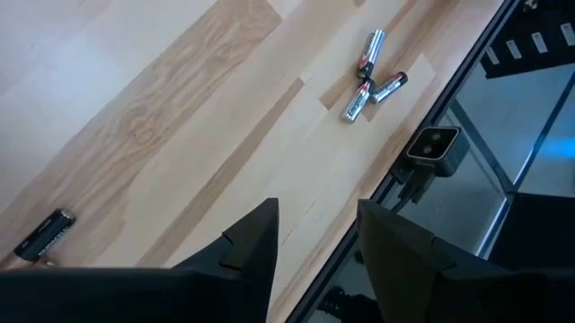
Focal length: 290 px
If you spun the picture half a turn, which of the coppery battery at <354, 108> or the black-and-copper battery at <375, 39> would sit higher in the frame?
The coppery battery
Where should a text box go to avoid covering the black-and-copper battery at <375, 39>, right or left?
Left
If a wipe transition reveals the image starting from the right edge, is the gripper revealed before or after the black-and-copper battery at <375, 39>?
After
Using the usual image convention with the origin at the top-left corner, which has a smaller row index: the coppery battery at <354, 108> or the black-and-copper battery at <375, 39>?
The black-and-copper battery
